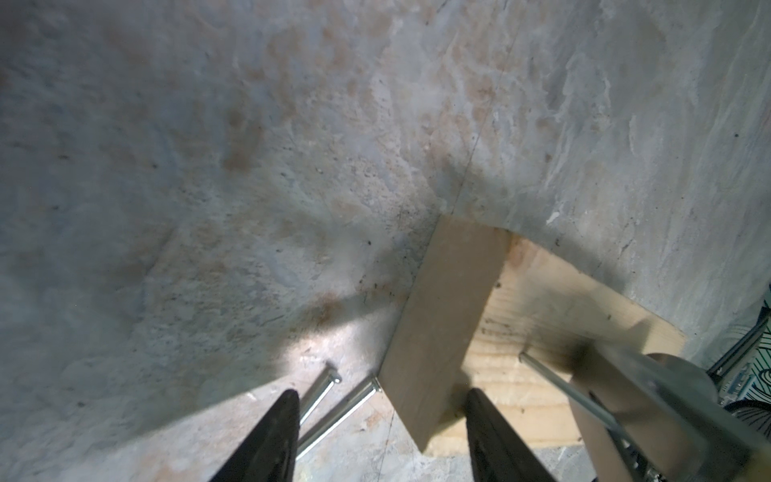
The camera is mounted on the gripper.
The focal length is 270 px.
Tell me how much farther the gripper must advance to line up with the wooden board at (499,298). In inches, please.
0.5 inches more.
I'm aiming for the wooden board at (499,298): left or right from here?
Right, that's it.
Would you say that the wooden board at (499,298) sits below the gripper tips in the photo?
No.
